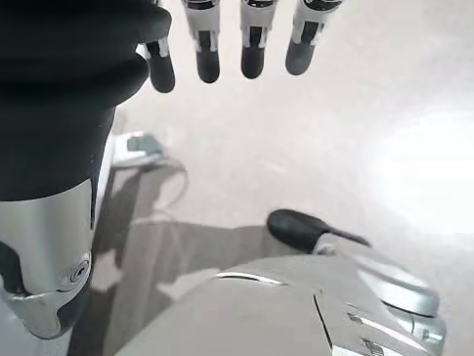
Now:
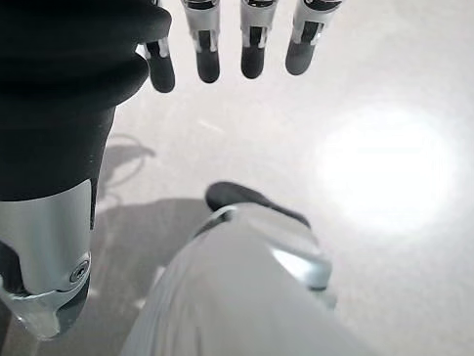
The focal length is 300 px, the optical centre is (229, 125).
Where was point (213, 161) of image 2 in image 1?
[268, 189]
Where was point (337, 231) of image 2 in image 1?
[401, 246]
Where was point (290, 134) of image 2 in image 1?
[340, 155]
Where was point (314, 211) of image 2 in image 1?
[374, 231]
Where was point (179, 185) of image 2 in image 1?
[239, 214]
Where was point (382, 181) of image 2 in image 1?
[441, 192]
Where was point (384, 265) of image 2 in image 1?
[455, 277]
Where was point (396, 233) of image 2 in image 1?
[463, 243]
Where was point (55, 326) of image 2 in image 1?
on the gripper
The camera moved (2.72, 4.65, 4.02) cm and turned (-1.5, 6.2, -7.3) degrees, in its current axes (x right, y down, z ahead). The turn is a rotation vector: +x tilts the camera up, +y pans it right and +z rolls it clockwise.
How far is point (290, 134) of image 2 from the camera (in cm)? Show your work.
Same point in image 1: (340, 155)
Lens distortion: small
Corrected for the turn = (340, 155) rotated by (1.5, -6.2, 7.3) degrees = (300, 158)
Disparity in y = 158 - 134 = 24 px
Pixels from centre = 158 - 125 = 33 px
Depth = (focal length * move down - pixels from centre * move ahead) / disparity = (300 * 4.65 - 33 * 4.02) / 24 = (1395 - 132.66) / 24 = 1262.34 / 24 = 52.6 cm
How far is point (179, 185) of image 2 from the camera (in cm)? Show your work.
Same point in image 1: (239, 214)
Lens distortion: small
Corrected for the turn = (239, 214) rotated by (1.5, -6.2, 7.3) degrees = (196, 204)
Disparity in y = 204 - 185 = 19 px
Pixels from centre = 204 - 125 = 79 px
Depth = (focal length * move down - pixels from centre * move ahead) / disparity = (300 * 4.65 - 79 * 4.02) / 19 = (1395 - 317.58) / 19 = 1077.42 / 19 = 56.7 cm
